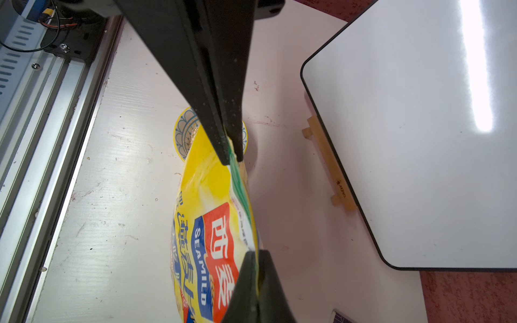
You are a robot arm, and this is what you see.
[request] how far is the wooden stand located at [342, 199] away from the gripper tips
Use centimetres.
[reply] 31.5cm
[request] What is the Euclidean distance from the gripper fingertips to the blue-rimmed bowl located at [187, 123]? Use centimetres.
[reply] 27.1cm
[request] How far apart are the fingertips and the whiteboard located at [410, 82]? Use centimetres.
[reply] 34.4cm
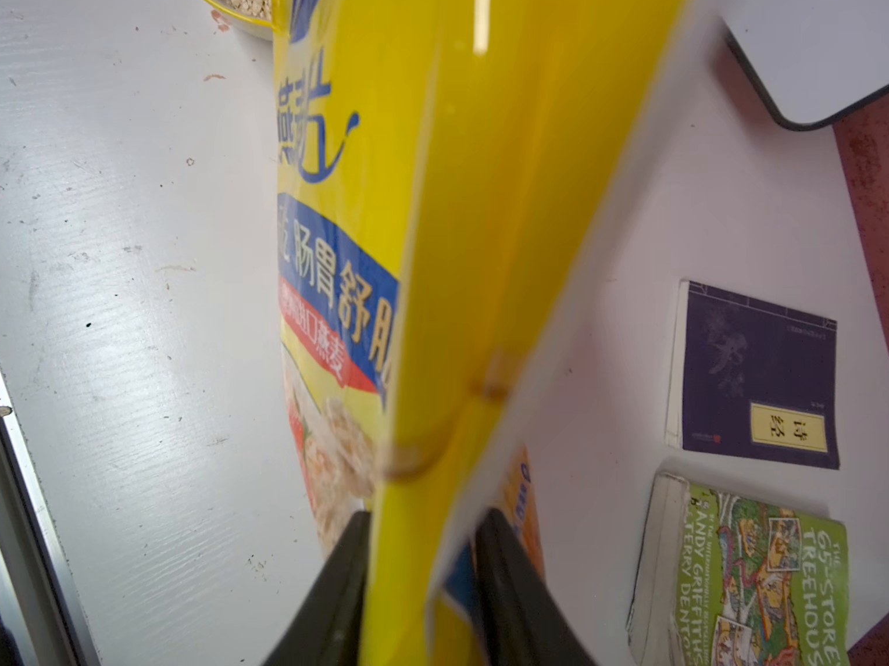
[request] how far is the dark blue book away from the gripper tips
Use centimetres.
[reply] 37.9cm
